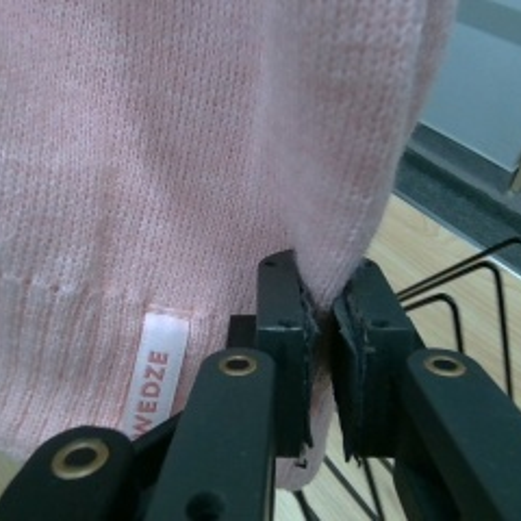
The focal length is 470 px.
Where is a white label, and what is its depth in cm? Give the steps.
Pixel: (157, 374)
Opposite edges: (132, 369), (179, 379)
Span in pixels = √((179 - 132)² + (379 - 369)²) = 48 px
True span ≈ 1.4 cm
Depth = focal length · true span / span in pixels = 470 · 1.4 / 48 = 13.7 cm
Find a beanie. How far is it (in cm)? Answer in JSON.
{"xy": [87, 163], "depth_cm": 11.8}
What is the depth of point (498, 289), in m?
0.429
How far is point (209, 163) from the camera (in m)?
0.118
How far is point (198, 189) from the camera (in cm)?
12.3
